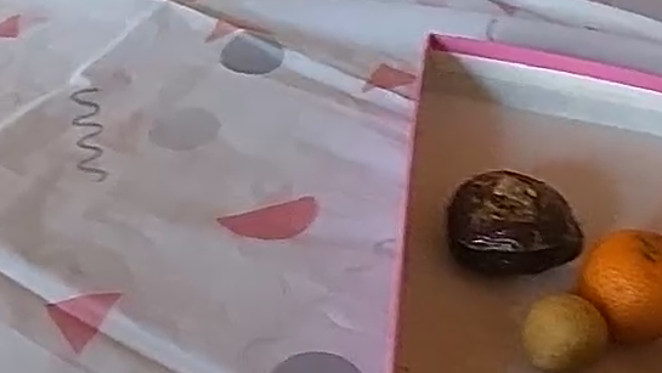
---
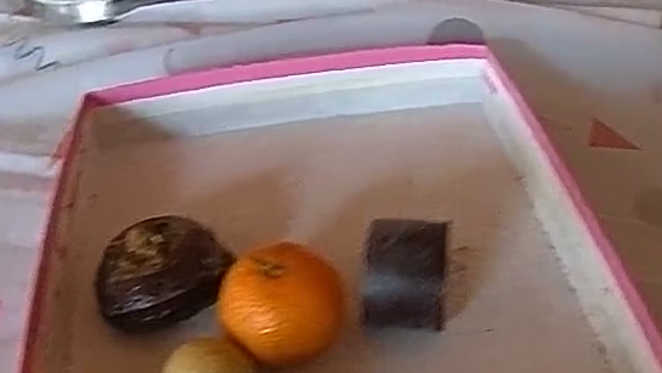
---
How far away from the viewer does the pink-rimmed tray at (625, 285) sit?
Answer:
about 22.9 cm
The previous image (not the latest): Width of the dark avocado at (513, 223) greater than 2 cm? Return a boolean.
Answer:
true
